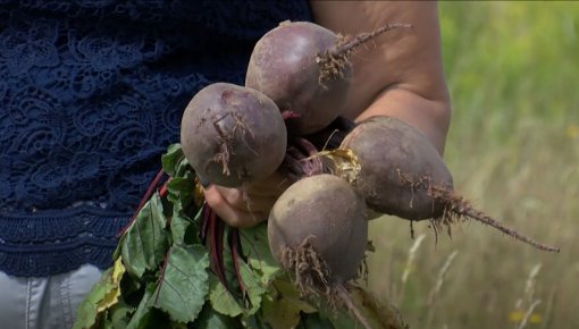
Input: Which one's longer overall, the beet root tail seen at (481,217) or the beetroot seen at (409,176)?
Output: beetroot
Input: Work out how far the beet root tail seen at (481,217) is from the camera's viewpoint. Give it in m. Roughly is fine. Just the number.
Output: 1.5
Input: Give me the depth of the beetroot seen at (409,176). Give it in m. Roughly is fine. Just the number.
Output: 1.5
